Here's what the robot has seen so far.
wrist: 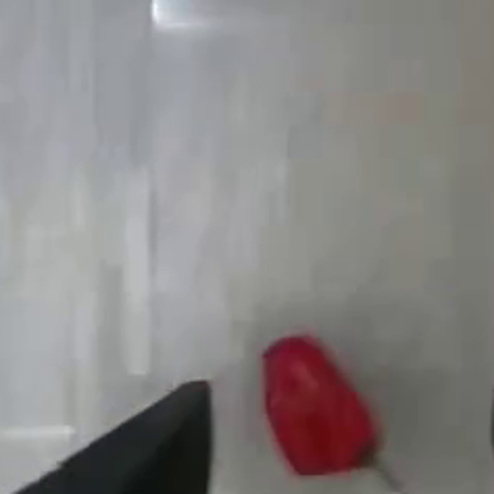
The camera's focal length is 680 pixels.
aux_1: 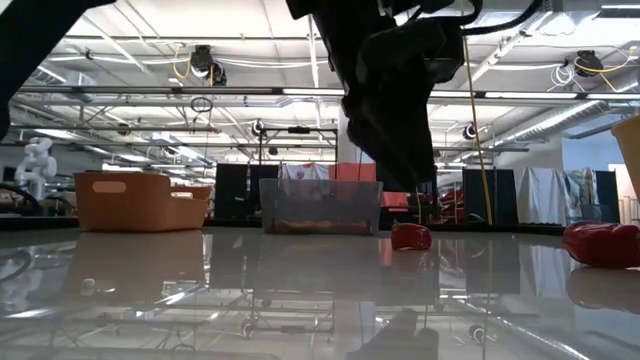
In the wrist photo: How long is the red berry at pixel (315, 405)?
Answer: About 3.6 centimeters
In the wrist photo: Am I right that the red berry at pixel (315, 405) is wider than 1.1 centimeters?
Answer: Yes
